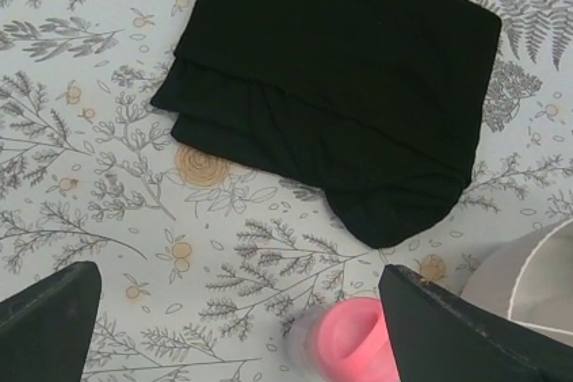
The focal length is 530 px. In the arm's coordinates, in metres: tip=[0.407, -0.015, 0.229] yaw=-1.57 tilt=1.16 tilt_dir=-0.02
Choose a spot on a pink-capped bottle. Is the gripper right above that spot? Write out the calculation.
Pink-capped bottle: pixel (337, 343)
Where the gripper would land: (228, 328)
Offset right in the image ≈ 0.045 m
Offset up in the image ≈ -0.015 m
Image right, in the arm's axes = (cos(yaw), sin(yaw)) = (cos(-1.57), sin(-1.57)) = (0.001, -1.000)
Image up, in the arm's axes = (-sin(yaw), cos(yaw)) = (1.000, 0.001)
Move = offset right * image right + offset up * image up = 0.045 * (0.001, -1.000) + (-0.015) * (1.000, 0.001) = (-0.015, -0.045) m
Goal = tip + move = (0.407, -0.015) + (-0.015, -0.045) = (0.392, -0.060) m
Length of the move = sqrt((-0.015)^2 + (-0.045)^2) = 0.047 m
Lined up (within 0.02 m)? 0.047 >= 0.02, so no
